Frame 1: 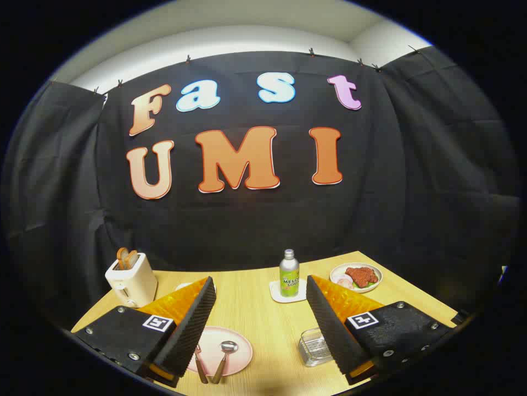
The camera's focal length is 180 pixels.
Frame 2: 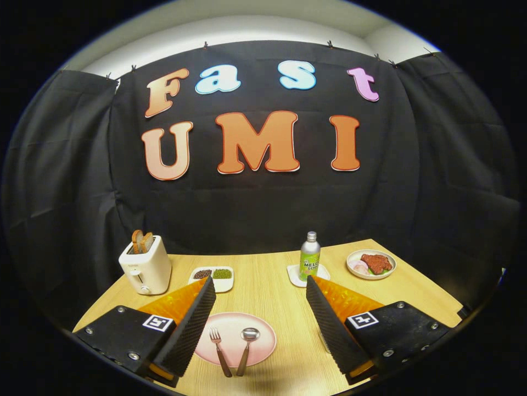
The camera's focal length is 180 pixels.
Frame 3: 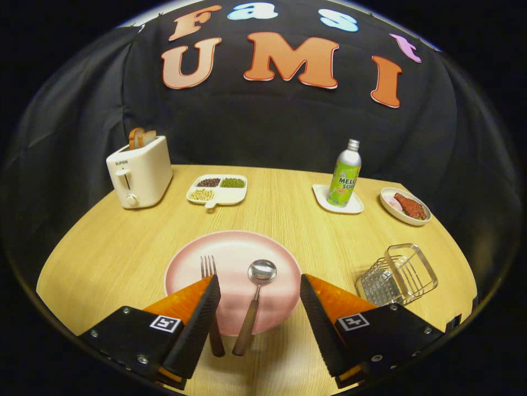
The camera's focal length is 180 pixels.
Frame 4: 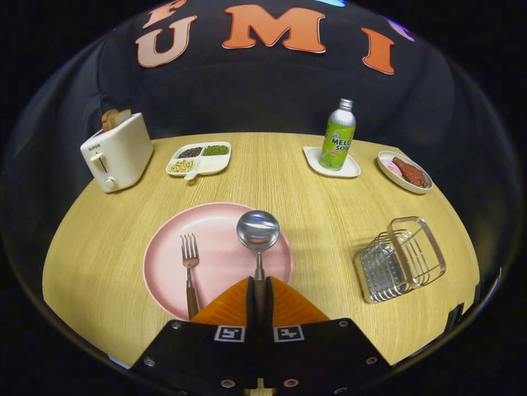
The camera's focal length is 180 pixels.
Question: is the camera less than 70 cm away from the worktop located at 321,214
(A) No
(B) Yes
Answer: B

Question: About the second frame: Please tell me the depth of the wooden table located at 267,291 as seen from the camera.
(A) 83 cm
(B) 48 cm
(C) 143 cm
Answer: B

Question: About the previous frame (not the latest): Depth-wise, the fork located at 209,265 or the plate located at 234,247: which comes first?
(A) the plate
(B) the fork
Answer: B

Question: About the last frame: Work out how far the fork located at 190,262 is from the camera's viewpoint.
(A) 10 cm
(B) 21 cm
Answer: B

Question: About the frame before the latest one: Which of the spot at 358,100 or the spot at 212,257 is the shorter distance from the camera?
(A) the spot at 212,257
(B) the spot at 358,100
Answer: A

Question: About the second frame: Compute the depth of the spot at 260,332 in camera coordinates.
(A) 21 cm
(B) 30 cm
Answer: B

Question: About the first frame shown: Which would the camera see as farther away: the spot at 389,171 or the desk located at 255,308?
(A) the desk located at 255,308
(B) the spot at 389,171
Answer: B

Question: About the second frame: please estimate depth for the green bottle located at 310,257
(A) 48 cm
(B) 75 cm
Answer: A

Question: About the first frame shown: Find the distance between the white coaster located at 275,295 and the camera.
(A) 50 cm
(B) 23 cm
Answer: A

